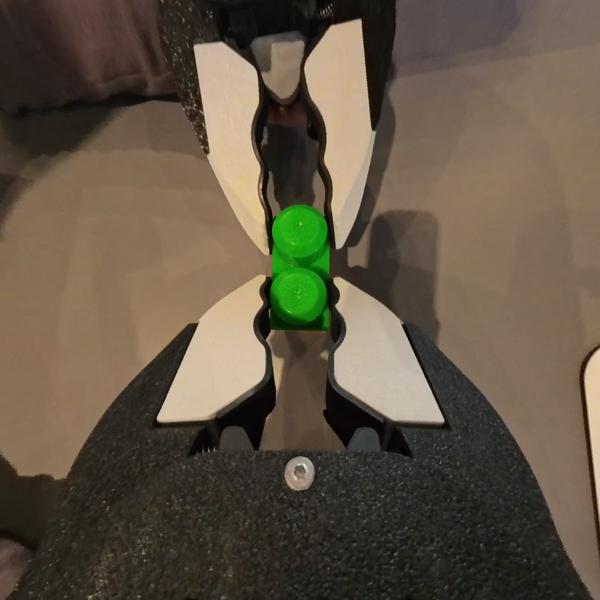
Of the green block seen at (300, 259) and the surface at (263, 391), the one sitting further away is the green block seen at (300, 259).
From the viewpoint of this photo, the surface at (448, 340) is 18 cm away.
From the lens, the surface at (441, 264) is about 19 cm away.
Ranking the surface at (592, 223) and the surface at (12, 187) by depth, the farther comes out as the surface at (12, 187).
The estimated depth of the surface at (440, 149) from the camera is 20 cm.
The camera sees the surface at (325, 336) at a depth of 19 cm.
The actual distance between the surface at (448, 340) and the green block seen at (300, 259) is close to 13 cm.
